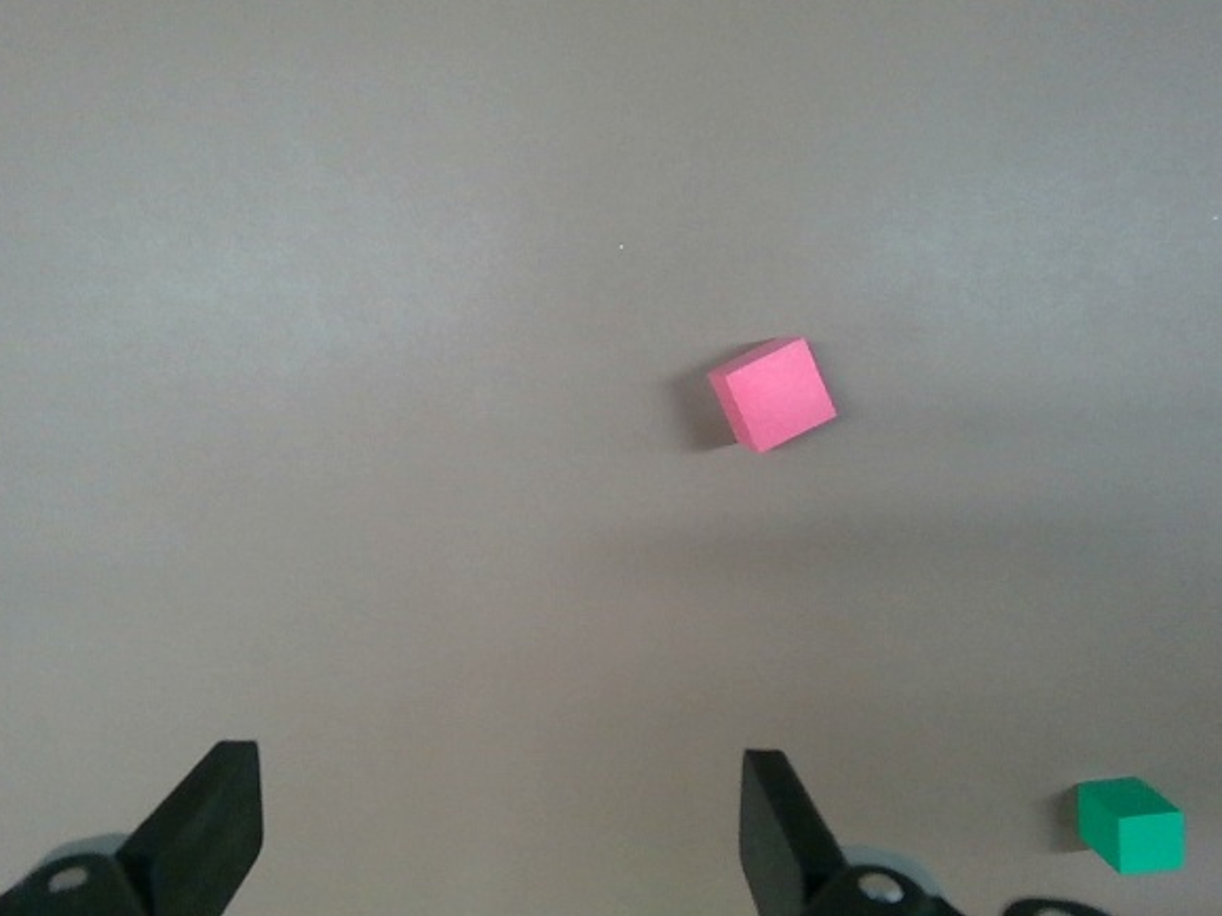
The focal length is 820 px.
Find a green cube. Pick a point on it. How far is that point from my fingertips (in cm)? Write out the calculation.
Where the fingertips would meet: pixel (501, 795), depth ≈ 16.4 cm
Green cube: pixel (1130, 824), depth ≈ 62.1 cm
Forward = object depth - fingertip depth = 62.1 - 16.4 = 45.7 cm
Right of the fingertips ≈ 45.2 cm
Down from the fingertips ≈ 19.7 cm
Straight-line distance = sqrt(forward^2 + right^2 + down^2) = sqrt(45.7^2 + 45.2^2 + 19.7^2) = 67.2 cm
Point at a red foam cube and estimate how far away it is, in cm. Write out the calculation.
Pixel: (773, 393)
Opposite edges: (726, 415), (819, 372)
Apparent size = sqrt((819 - 726)^2 + (415 - 372)^2) = 102 px
Physical size ≈ 6.9 cm
Depth = focal length * physical size / apparent size = 820 * 6.9 / 102 = 55.5 cm
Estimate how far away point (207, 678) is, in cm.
65.5
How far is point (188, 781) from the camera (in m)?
0.135
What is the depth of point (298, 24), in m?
0.565
